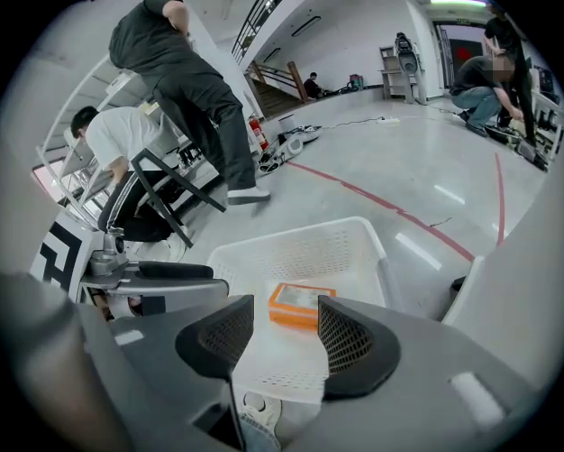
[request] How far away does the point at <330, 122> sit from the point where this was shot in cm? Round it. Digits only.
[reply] 149
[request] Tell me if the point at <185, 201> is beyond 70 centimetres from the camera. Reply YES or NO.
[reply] YES
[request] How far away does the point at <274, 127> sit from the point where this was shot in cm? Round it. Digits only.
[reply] 156
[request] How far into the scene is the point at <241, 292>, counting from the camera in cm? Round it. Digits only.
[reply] 35
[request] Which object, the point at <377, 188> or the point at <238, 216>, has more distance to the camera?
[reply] point at <238, 216>
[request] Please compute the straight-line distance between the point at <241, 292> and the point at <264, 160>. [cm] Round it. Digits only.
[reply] 106
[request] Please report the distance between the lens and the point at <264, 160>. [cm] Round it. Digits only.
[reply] 109
